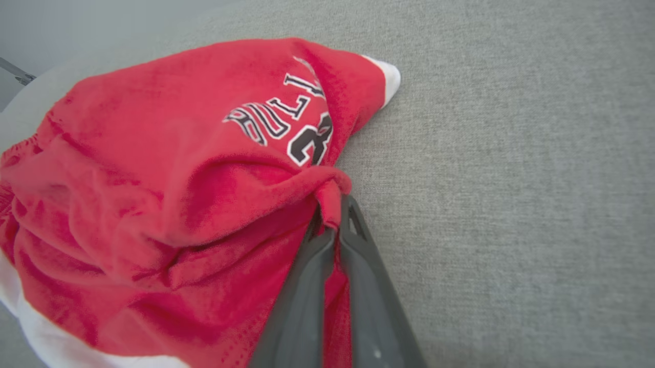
Compute the depth of the printed lettering at [279, 123] in camera coordinates.
a) 17.4 cm b) 10.2 cm c) 6.0 cm

b

Which sits in front relative to the camera, the point at [602, 266] or the point at [55, 91]?
a) the point at [55, 91] b) the point at [602, 266]

b

closer to camera: the point at [506, 185] or the point at [46, 148]?
a) the point at [46, 148] b) the point at [506, 185]

b

